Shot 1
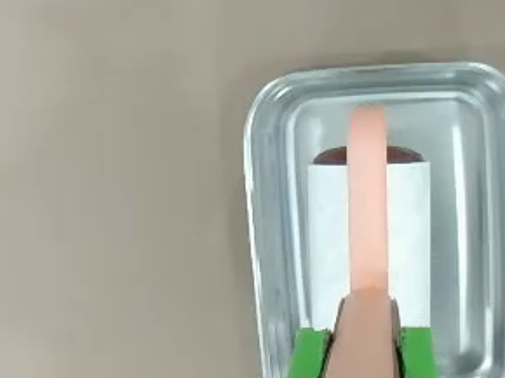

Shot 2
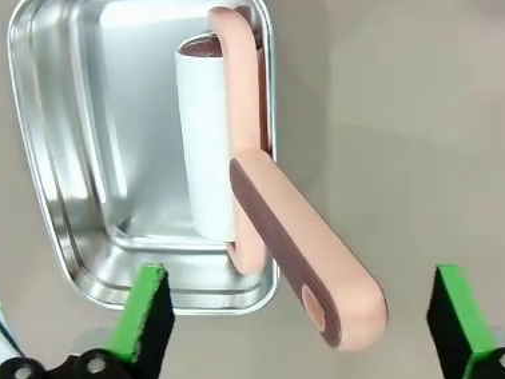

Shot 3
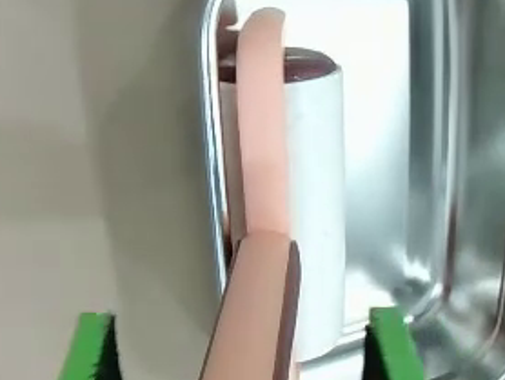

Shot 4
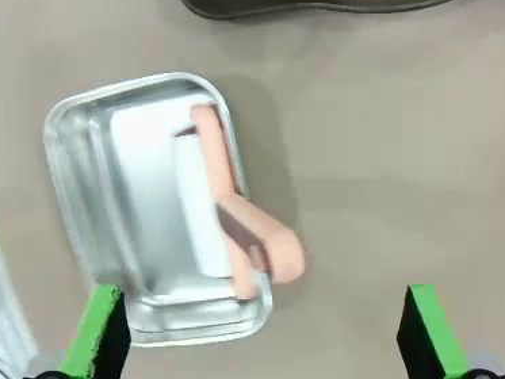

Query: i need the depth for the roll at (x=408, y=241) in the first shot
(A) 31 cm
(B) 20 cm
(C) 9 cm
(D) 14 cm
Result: (B)
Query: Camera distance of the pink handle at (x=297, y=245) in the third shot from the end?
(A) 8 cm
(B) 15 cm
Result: (B)
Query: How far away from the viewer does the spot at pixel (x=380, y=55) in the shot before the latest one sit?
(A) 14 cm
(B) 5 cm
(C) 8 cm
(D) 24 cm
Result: (D)
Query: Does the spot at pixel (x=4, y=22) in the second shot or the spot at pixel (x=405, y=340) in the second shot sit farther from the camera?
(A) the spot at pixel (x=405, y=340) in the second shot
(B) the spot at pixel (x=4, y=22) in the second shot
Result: (A)
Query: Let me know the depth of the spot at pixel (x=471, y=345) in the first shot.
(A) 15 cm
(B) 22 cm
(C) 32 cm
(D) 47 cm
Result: (C)
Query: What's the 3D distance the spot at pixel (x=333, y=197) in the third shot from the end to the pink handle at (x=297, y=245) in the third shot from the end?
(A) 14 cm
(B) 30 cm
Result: (A)
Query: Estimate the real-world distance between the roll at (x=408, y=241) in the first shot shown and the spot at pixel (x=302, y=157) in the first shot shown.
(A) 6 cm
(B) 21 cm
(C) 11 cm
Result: (C)
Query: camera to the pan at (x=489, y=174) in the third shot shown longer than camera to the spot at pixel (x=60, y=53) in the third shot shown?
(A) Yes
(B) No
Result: (A)
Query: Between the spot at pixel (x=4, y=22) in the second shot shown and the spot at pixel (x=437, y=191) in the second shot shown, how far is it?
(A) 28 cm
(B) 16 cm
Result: (A)
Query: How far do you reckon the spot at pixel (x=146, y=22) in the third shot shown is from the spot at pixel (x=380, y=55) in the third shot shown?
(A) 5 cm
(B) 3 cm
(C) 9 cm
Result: (C)
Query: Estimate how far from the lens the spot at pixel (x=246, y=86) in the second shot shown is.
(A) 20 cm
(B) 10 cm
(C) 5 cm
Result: (A)
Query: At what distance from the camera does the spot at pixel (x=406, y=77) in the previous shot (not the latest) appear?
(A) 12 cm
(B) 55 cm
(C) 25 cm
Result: (C)
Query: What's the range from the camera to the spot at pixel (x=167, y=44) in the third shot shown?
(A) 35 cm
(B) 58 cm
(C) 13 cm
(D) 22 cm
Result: (D)
